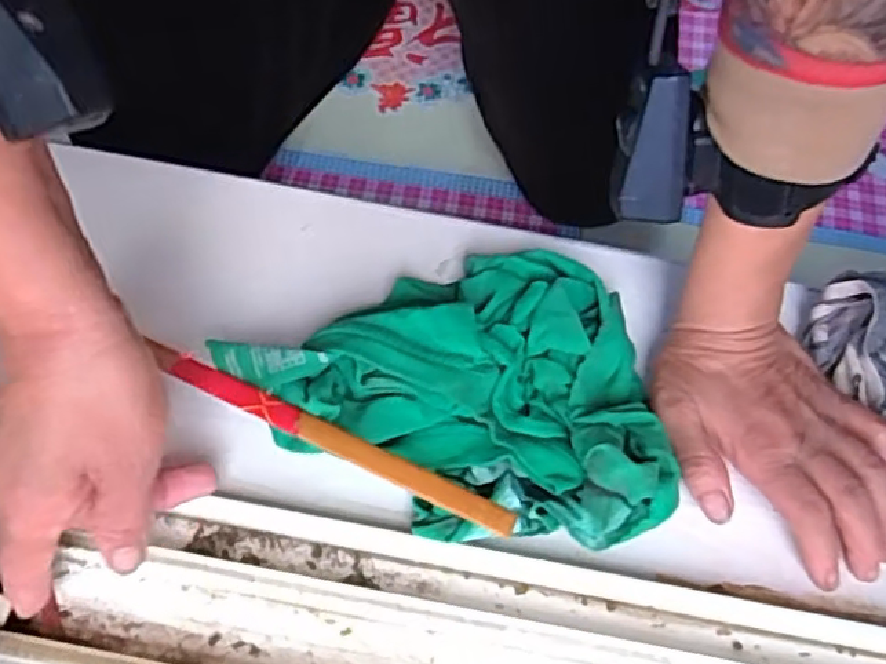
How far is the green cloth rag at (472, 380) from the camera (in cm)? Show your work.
Edges: (225, 341), (601, 550)
Real span: about 21.6 cm
Apparent span = sqrt((601 - 225)^2 + (550 - 341)^2) = 430 px
Focal length: about 840 px
Depth = focal length * real span / apparent span = 840 * 21.6 / 430 = 42.2 cm
